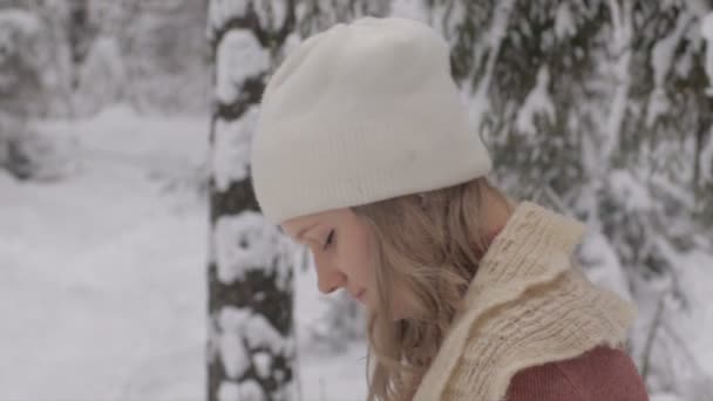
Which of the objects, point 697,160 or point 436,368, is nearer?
point 436,368

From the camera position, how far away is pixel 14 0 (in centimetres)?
1213

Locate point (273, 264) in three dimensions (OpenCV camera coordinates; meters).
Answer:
(-0.33, 0.26, 3.50)

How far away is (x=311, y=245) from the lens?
1.60m

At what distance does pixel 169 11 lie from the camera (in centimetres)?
2202

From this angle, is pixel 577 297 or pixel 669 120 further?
pixel 669 120

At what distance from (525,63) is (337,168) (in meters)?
2.52

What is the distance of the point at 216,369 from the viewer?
3529mm

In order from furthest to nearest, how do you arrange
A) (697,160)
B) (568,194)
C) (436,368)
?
(568,194) > (697,160) > (436,368)

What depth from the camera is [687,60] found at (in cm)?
354

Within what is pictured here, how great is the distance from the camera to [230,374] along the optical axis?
3.49 meters

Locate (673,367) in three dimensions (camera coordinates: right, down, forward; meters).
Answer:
(1.81, 0.95, 4.92)

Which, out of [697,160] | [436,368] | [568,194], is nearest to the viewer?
[436,368]

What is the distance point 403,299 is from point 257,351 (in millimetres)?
2101

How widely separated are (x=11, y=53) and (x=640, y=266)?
314 inches

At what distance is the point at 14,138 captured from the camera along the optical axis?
11.9 meters

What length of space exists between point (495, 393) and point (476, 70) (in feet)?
8.87

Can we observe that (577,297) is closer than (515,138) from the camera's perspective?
Yes

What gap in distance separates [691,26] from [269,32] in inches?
66.1

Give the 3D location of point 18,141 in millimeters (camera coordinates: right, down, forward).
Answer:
(-4722, -827, 12047)

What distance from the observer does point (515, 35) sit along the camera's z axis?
376 centimetres

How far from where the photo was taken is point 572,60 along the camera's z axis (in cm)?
381

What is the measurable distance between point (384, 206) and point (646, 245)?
4086 mm
